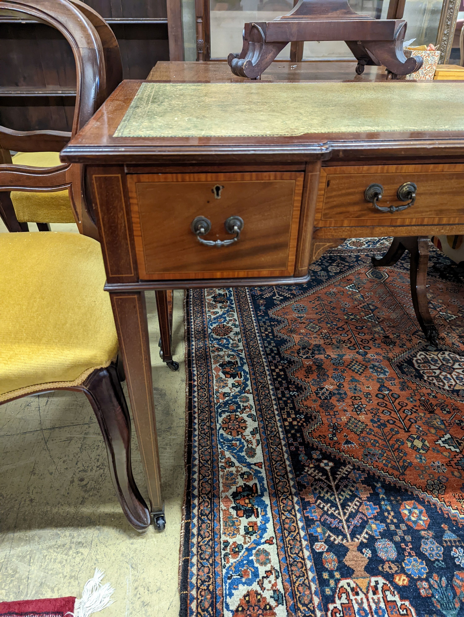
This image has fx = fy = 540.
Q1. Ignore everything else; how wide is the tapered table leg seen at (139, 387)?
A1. roughly 51 mm

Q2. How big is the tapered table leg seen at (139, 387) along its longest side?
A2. roughly 497 mm

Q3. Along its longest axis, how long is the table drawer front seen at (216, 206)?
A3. roughly 302 mm

